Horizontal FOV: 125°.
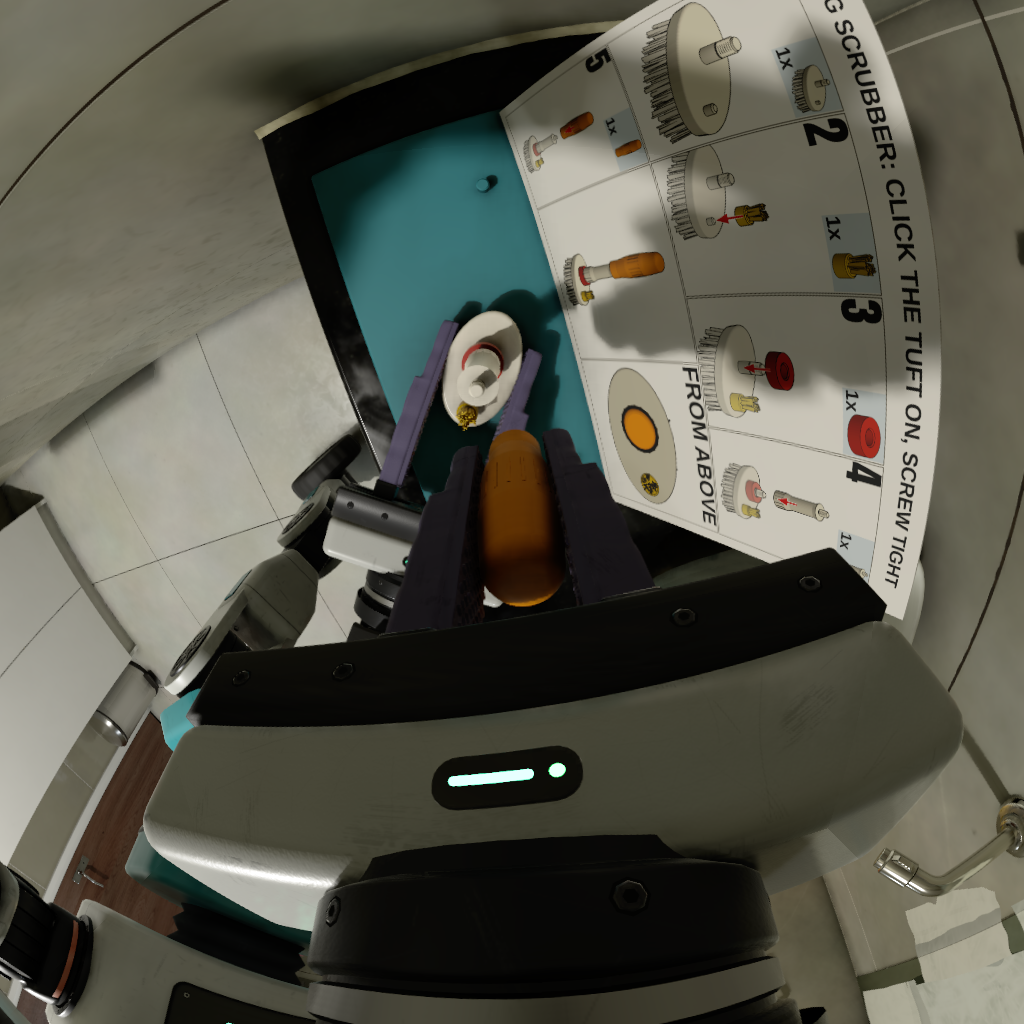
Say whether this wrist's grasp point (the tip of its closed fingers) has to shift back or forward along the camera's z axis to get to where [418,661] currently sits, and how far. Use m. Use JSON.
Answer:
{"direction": "back", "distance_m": 0.132}

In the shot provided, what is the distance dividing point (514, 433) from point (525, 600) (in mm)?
96

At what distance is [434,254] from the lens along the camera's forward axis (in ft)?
0.987

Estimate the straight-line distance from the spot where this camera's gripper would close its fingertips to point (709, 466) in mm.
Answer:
136

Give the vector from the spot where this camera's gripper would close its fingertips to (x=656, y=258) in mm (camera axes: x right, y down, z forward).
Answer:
(78, -117, 16)

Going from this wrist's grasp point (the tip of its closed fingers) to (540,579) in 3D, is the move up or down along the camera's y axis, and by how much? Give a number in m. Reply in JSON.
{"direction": "down", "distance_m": 0.041}

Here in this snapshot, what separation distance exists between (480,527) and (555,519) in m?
0.023

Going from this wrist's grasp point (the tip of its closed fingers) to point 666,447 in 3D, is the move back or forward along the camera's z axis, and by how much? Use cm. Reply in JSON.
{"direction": "forward", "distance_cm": 9.0}

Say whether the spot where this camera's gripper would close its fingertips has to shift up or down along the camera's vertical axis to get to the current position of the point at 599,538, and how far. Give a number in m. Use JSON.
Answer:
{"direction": "down", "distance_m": 0.029}

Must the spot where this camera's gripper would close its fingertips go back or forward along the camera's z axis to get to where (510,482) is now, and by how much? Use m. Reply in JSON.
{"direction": "back", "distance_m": 0.054}

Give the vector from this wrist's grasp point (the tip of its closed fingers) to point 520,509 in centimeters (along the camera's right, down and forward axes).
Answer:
(0.1, 2.1, -6.9)

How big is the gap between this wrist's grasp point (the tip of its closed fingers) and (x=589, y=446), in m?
0.179

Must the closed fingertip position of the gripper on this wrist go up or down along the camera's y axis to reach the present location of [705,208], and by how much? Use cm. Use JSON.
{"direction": "up", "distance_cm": 12.4}

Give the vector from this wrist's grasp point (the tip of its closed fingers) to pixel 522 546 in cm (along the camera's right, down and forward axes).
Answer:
(0.1, 3.1, -8.1)

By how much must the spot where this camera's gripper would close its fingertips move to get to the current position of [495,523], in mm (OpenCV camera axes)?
(-6, 25, -71)

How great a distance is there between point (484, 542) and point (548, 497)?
0.029 metres

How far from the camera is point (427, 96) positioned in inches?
9.69

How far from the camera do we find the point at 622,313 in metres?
0.269

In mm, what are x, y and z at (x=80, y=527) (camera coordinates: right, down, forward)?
(-1737, 62, 1316)

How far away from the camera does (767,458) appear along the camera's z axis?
0.747 ft
